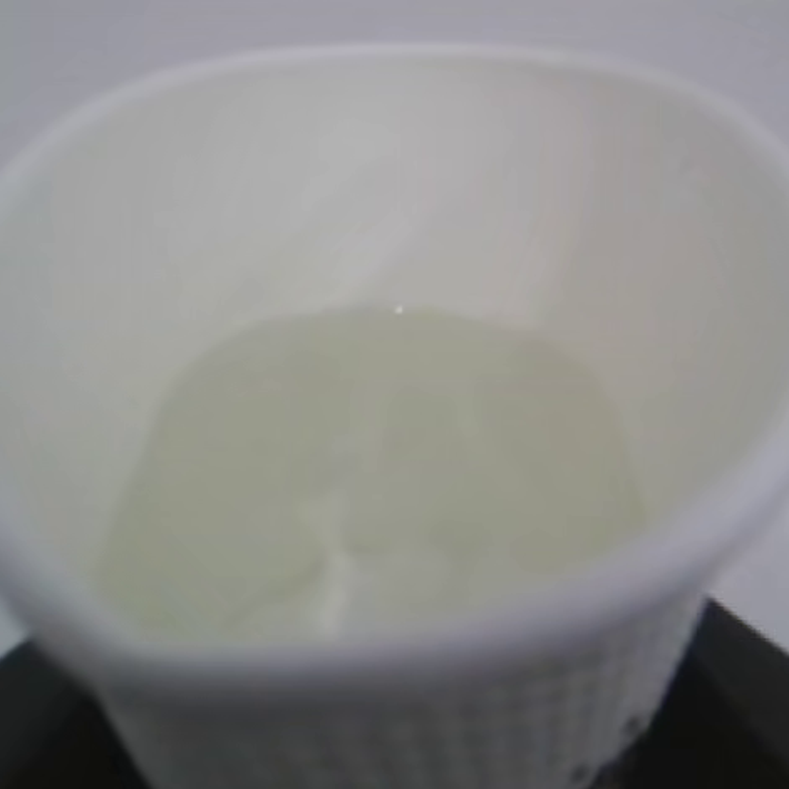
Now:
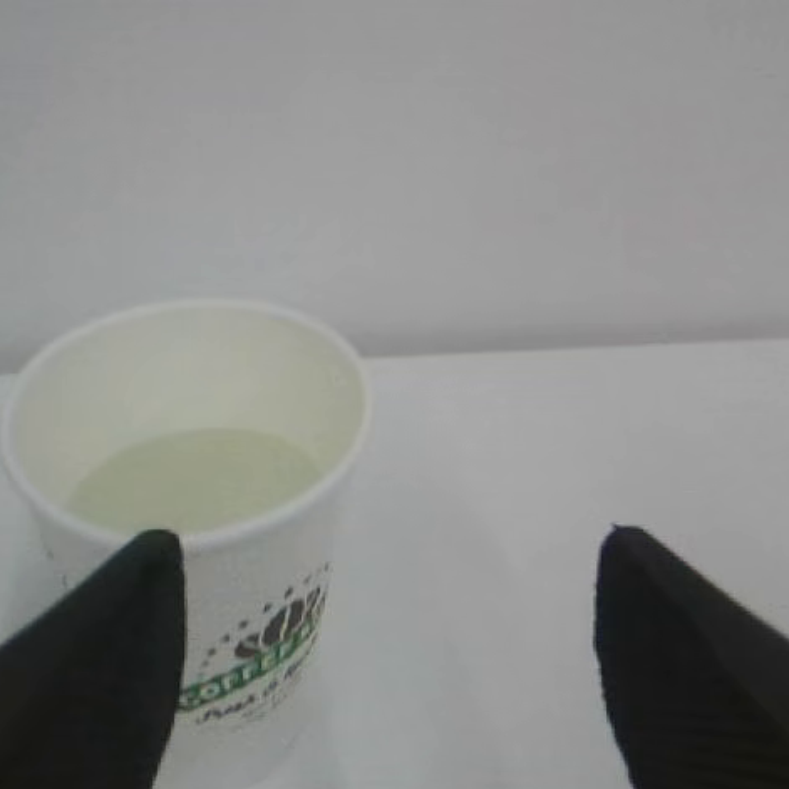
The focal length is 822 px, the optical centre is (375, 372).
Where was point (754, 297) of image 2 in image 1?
out of view
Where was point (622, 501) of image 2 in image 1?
out of view
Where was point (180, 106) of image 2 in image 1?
out of view
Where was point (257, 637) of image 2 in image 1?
out of view
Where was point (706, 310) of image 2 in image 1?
out of view
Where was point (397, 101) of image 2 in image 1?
out of view
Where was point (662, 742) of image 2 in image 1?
on the gripper
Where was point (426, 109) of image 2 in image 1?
out of view
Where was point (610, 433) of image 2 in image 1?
out of view
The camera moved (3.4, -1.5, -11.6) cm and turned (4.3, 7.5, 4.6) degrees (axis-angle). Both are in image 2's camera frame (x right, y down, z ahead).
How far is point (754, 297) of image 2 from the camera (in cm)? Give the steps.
In image 1: out of view, so can't triangulate
Depth by eye ≈ 48.6 cm
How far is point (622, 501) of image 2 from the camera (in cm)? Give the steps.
In image 1: out of view, so can't triangulate
Depth by eye ≈ 34.9 cm
